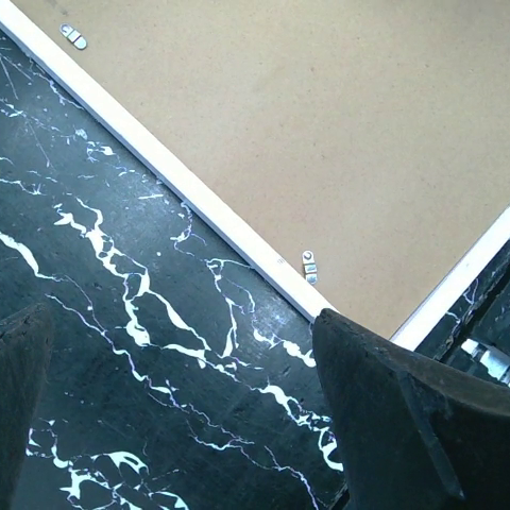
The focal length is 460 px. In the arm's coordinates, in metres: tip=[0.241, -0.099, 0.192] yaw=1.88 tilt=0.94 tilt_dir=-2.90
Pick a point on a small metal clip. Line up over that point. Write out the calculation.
Small metal clip: at (66, 29)
Going straight down, the gripper lands at: (161, 299)
Gap right in the image ≈ -0.070 m
Gap up in the image ≈ 0.191 m
Image right, in the arm's axes = (cos(yaw), sin(yaw)) = (cos(1.88), sin(1.88)) = (-0.304, 0.953)
Image up, in the arm's axes = (-sin(yaw), cos(yaw)) = (-0.953, -0.304)
Move = gap right × image right + gap up × image up = -0.070 × (-0.304, 0.953) + 0.191 × (-0.953, -0.304) = (-0.161, -0.125) m
Target = tip + move = (0.241, -0.099) + (-0.161, -0.125) = (0.080, -0.224) m
Distance to move = √((-0.161)² + (-0.125)²) = 0.204 m
Lined up already (within 0.02 m)? 0.204 ≥ 0.02, so no
